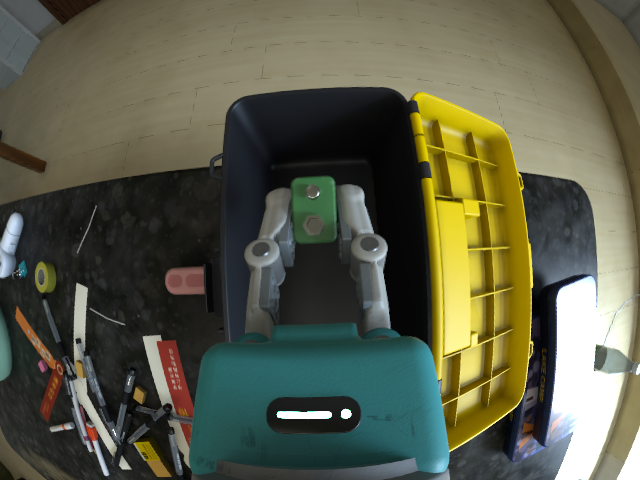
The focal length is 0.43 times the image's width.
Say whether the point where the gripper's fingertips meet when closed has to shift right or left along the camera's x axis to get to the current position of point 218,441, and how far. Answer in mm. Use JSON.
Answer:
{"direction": "left", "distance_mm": 19}

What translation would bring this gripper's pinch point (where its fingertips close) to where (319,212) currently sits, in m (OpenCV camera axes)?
(0.002, 0.000, -0.013)

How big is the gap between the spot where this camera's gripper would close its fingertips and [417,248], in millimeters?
89

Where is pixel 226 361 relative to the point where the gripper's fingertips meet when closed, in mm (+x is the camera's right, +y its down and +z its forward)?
(-19, 38, -64)

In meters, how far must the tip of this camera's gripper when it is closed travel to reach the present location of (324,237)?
0.017

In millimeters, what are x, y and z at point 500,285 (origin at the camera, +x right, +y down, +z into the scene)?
(178, 45, 228)

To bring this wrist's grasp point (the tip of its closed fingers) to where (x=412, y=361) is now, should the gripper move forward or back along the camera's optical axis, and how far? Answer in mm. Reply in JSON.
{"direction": "back", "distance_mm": 66}

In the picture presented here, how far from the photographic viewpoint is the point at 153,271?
0.279m

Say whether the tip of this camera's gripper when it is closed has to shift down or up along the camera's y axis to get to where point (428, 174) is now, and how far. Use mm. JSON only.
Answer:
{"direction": "up", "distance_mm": 32}

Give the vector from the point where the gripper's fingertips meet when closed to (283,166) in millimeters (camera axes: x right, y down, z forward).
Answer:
(-37, -68, 165)

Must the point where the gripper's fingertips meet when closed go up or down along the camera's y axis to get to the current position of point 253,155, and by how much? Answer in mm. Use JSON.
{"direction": "up", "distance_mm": 64}

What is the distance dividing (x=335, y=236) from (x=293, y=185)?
0.026 m

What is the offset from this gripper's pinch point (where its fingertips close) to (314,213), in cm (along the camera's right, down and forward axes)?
(0.0, 0.0, -1.3)

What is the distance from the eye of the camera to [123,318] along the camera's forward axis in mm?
274

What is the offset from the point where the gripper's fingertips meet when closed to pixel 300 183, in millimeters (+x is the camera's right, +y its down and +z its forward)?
(-6, -12, -13)

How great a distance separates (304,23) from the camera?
80.3 cm

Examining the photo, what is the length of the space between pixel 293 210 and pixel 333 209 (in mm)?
16

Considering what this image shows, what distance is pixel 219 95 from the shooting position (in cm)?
77.4

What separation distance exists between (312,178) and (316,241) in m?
0.025

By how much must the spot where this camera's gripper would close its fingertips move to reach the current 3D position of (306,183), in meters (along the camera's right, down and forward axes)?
(-0.003, -0.012, -0.013)
